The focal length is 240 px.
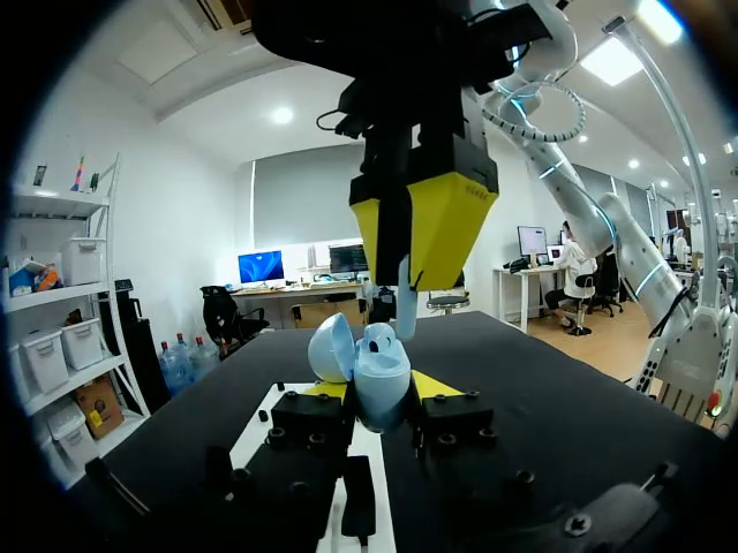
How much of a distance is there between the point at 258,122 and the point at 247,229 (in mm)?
1394

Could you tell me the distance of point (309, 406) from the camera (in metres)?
0.070

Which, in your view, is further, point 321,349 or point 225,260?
point 225,260

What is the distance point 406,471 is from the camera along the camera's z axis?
0.541 ft

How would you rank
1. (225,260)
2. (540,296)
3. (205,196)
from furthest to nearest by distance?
(540,296), (225,260), (205,196)

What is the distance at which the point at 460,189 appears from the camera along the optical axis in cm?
6.3

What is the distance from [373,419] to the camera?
9.1 centimetres

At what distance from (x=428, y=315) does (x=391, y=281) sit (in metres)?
2.809

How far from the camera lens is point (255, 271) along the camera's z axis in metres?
2.615

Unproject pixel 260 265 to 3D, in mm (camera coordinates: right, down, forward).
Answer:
(-1423, -186, 2620)

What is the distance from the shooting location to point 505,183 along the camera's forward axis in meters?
2.650

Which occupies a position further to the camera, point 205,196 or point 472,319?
point 205,196

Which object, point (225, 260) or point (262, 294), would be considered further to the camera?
point (225, 260)

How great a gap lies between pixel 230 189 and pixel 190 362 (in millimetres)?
2295

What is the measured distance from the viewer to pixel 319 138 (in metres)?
2.518

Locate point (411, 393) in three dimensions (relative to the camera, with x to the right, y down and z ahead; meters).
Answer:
(0.013, 0.047, 0.093)

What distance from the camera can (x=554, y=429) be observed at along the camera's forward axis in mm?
171

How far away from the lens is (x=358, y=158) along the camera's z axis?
2795mm

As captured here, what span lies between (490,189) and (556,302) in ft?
9.421

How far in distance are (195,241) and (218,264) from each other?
1.513 feet

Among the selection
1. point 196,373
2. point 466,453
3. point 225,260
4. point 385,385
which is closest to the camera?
point 466,453

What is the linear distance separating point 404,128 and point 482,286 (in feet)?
9.492

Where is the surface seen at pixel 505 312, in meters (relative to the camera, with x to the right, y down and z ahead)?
(1.498, 0.378, 2.625)
